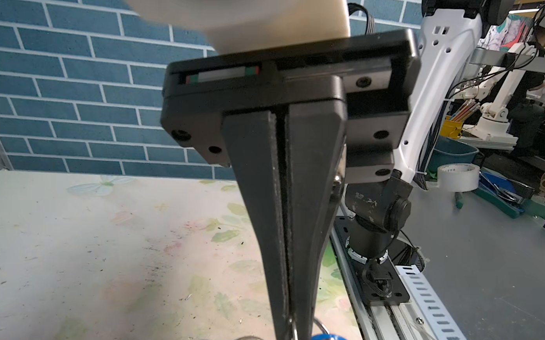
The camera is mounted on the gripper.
(1) Which of the surface at (323, 192) or the surface at (246, 303) is the shorter distance from the camera?
Solution: The surface at (323, 192)
(2) Which is farther away in this picture, the surface at (201, 181) or the surface at (251, 161)?
Solution: The surface at (201, 181)
(3) Report the depth value at the surface at (199, 126). Use mm. No need to be exact.
Solution: About 99 mm
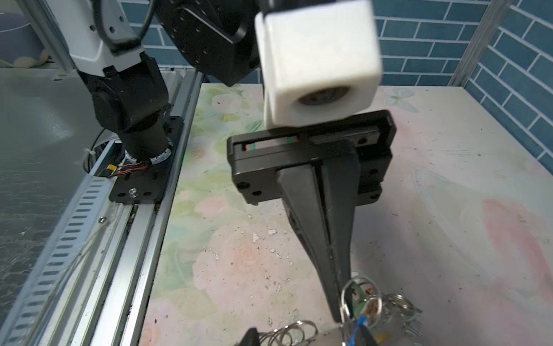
(4) Which of the surface at (337, 188) or the surface at (111, 203) is the shorter distance from the camera?
Solution: The surface at (337, 188)
(5) Which is farther away in this picture, the surface at (233, 341) or the surface at (78, 149)?
Solution: The surface at (78, 149)
(6) Report the depth value at the surface at (178, 301). Use mm. No need to be exact.
Solution: About 286 mm
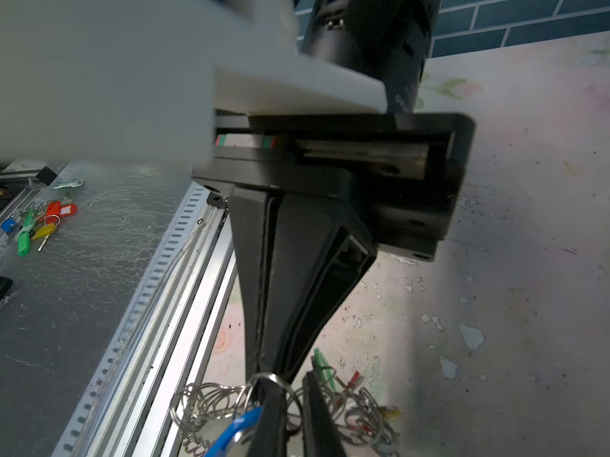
(7) Which of the surface at (44, 333) or the surface at (400, 332) is the shorter distance from the camera?
Solution: The surface at (400, 332)
(8) Which is farther away in this picture, the surface at (423, 373) or the surface at (34, 384)?
Solution: The surface at (34, 384)
(9) Report the depth value at the surface at (504, 83). Use mm. No need to be exact.
Solution: About 424 mm
